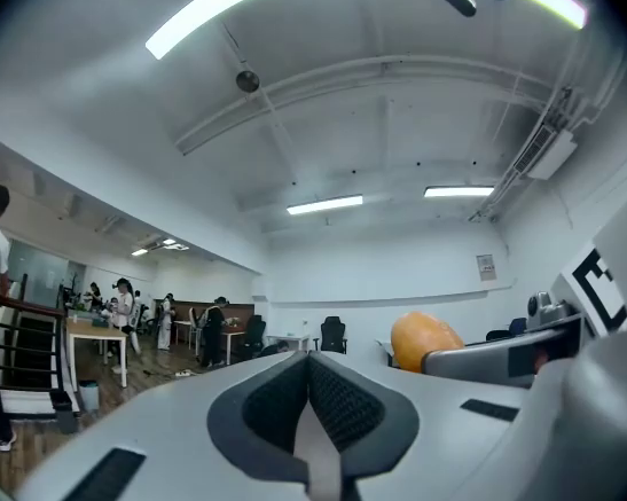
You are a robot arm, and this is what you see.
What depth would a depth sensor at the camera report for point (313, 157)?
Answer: 2.61 meters
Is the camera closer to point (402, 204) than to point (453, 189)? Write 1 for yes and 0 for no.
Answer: 0
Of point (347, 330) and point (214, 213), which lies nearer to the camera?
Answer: point (214, 213)
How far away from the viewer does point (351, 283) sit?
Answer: 3.70 meters
